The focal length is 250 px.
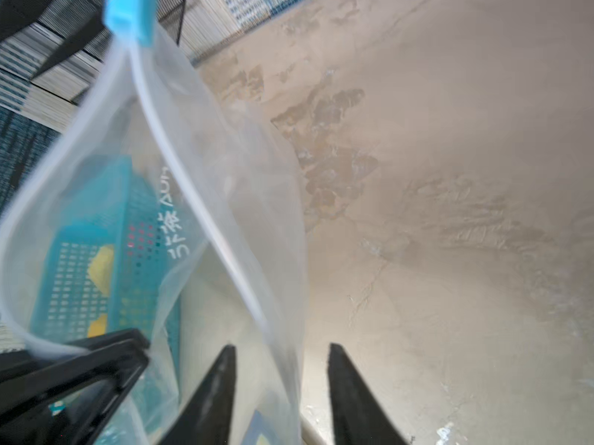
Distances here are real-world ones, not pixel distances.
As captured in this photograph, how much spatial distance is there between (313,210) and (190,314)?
0.214m

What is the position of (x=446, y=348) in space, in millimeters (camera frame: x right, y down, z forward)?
(109, 87, 194)

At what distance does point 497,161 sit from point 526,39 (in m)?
0.101

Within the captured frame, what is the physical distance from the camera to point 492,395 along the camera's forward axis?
0.578 feet

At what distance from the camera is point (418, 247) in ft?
0.717

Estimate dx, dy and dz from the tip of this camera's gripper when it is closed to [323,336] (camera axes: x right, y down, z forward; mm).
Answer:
(31, 51, 145)

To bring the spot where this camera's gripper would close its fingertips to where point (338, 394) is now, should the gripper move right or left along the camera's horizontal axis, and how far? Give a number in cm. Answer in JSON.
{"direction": "right", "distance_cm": 1.9}

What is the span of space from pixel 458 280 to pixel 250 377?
218mm

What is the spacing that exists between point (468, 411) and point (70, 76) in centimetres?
89.3

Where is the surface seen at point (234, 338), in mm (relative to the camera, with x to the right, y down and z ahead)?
(-74, 126, 291)

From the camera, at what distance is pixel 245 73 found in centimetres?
40.8

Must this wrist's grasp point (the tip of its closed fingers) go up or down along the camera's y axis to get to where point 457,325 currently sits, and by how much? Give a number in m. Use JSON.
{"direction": "down", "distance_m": 0.021}

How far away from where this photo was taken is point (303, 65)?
0.342 metres

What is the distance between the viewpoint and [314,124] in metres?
0.307

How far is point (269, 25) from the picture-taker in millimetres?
406

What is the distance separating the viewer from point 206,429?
60 millimetres

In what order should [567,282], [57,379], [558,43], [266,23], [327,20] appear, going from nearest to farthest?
[57,379], [567,282], [558,43], [327,20], [266,23]

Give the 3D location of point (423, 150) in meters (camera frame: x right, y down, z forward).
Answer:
(0.114, -0.062, 0.236)

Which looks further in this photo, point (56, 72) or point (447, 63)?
point (56, 72)

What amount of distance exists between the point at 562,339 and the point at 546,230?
0.065 metres

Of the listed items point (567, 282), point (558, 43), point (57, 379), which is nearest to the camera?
point (57, 379)

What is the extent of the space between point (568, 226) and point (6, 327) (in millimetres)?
878

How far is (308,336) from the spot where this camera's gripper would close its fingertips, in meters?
0.163

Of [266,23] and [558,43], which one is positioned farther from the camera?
[266,23]

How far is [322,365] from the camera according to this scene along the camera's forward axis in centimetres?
23.4

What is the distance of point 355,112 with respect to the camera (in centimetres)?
28.2

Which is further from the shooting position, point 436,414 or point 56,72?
point 56,72
